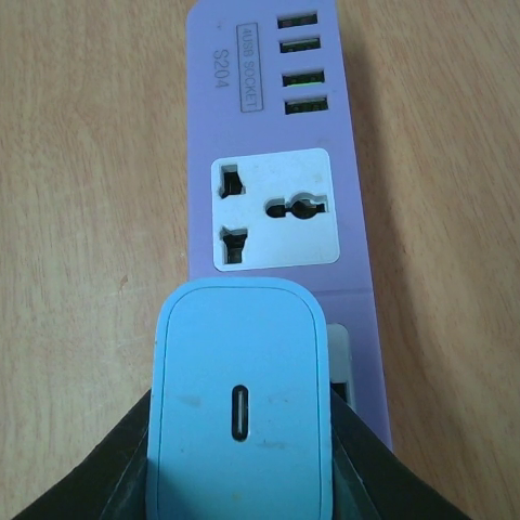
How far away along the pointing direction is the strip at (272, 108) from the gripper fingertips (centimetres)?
6.2
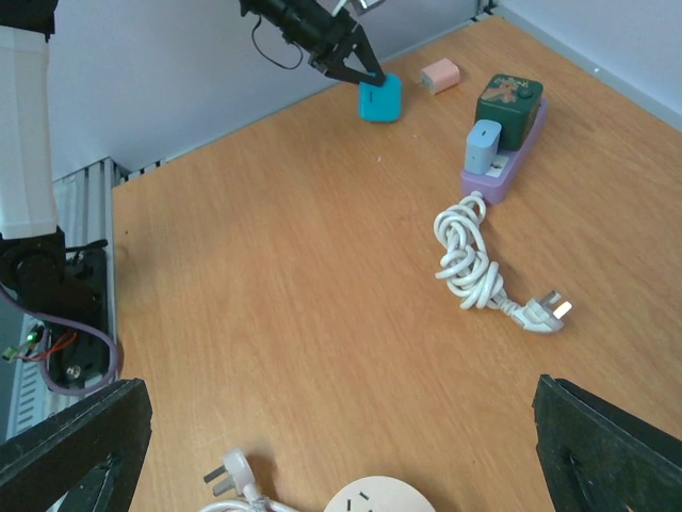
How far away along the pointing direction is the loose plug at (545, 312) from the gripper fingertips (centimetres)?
23.3
